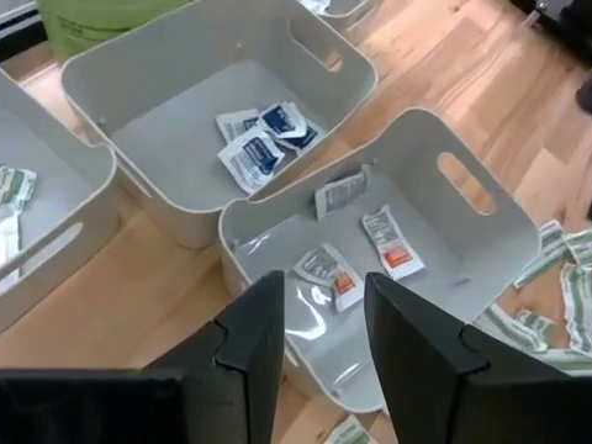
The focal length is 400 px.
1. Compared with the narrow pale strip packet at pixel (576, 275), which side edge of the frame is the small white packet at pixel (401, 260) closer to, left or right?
Left.
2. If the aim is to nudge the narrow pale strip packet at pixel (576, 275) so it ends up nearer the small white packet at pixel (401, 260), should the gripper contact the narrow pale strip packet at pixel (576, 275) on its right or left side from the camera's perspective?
Right.
